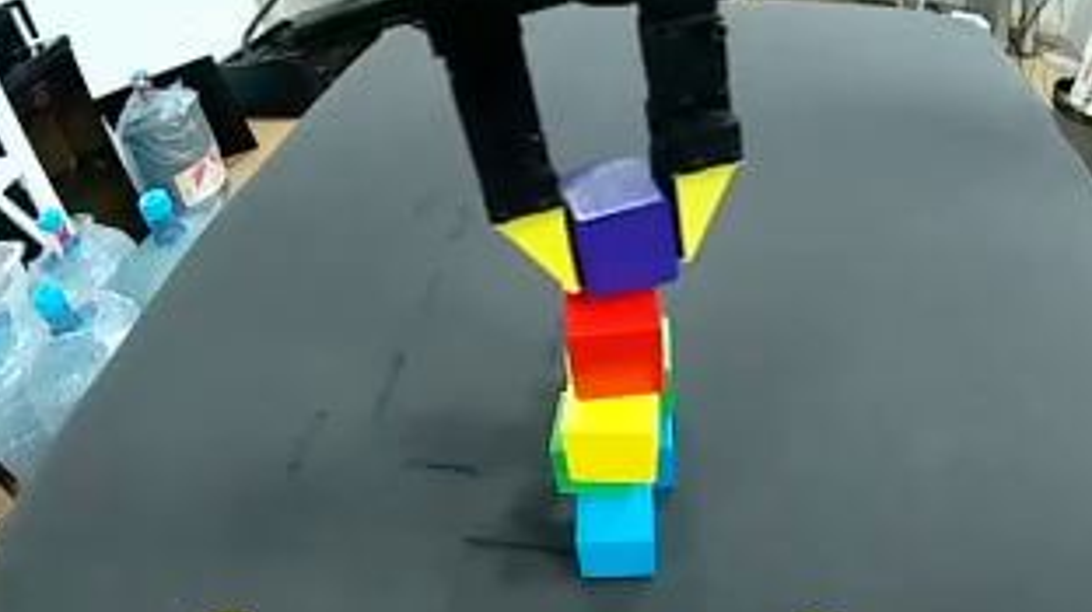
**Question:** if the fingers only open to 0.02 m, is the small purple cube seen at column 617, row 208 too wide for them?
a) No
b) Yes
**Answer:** b

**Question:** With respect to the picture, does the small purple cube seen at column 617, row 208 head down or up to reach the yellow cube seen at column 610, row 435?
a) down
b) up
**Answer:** a

